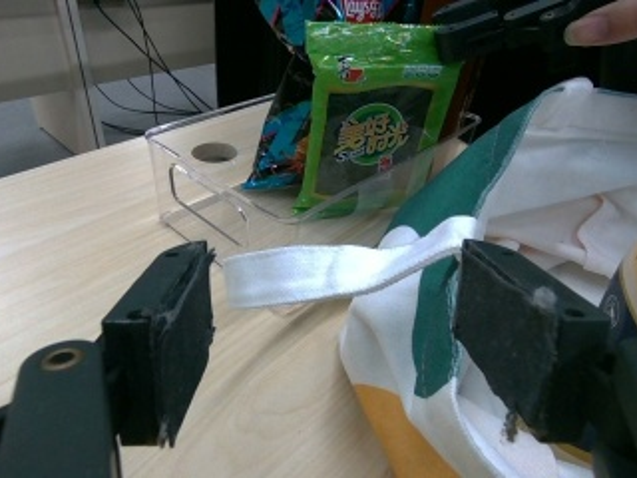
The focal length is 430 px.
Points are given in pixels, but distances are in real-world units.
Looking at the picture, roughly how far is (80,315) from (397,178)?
0.24 m

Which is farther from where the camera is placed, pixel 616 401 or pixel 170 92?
pixel 170 92

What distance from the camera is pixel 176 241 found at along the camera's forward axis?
339 mm

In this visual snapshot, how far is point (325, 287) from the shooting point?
0.16 meters

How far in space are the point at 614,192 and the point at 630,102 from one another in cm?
6.6

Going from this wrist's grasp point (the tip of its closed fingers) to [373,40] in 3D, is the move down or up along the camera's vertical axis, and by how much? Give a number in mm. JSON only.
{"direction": "up", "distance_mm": 141}

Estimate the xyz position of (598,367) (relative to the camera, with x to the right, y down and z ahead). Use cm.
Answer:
(4.5, 2.1, 7.1)

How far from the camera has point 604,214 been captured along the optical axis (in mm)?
334

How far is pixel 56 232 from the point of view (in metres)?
0.33

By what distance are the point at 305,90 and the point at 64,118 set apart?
1.67 metres

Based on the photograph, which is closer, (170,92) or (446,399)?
(446,399)

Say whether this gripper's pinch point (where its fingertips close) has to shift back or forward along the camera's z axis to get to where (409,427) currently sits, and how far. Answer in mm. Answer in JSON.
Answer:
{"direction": "forward", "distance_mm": 64}

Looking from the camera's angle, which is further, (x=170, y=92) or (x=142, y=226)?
(x=170, y=92)

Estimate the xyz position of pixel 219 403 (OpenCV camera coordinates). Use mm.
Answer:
(-54, 90, 233)

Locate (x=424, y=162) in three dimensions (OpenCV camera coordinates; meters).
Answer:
(0.086, -0.062, 0.356)

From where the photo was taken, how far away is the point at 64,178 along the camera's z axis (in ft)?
1.30

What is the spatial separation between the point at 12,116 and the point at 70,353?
2.41m

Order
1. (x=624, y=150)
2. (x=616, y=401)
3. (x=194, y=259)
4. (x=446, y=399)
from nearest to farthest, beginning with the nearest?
(x=616, y=401), (x=194, y=259), (x=446, y=399), (x=624, y=150)

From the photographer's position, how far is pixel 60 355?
64 millimetres

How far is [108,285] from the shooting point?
0.29m

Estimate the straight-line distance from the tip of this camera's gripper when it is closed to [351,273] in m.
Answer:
0.05

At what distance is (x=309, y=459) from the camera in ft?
0.70

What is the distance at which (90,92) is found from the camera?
146.8 centimetres

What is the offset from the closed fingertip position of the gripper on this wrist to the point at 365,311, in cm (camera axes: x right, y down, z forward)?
(1.7, 2.6, 8.9)

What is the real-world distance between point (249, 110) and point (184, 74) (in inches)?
67.45

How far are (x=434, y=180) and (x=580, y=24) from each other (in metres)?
0.11

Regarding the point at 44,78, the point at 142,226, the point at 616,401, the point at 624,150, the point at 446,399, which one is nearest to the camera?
the point at 616,401
